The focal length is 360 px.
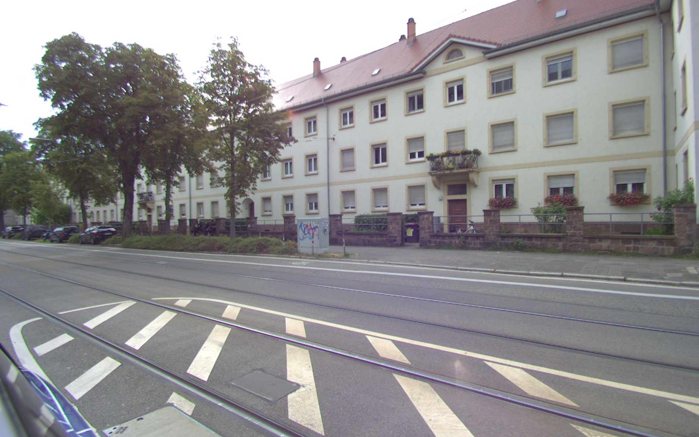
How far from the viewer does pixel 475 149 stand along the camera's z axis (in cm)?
2019

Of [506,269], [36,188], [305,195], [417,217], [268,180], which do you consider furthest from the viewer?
[36,188]

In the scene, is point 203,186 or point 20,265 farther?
point 203,186

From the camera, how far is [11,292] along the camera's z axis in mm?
8287

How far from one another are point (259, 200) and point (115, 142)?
467 inches

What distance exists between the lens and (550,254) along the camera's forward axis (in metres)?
12.8

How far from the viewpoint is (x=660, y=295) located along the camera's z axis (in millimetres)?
6536

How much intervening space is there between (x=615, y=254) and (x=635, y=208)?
6.61 m

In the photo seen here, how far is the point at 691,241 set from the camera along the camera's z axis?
441 inches

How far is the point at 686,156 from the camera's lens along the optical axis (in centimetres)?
1336

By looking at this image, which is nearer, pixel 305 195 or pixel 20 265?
pixel 20 265

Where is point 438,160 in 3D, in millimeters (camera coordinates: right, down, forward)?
(5344, -3376, 22068)

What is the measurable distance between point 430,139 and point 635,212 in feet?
35.6

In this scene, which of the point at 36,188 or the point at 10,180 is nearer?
the point at 36,188

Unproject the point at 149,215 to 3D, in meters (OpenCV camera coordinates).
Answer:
(-25.03, -0.43, 45.33)

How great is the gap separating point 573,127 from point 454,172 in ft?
20.2

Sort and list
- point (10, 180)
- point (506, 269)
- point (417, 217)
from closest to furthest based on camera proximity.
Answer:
point (506, 269), point (417, 217), point (10, 180)

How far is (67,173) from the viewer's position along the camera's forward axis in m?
31.8

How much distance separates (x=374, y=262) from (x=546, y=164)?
38.9 ft

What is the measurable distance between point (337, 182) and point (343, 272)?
17.4 metres

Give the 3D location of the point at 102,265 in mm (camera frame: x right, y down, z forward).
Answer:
(-9239, 1703, 13528)

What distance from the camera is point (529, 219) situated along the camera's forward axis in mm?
19323

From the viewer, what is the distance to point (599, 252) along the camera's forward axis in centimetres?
1253
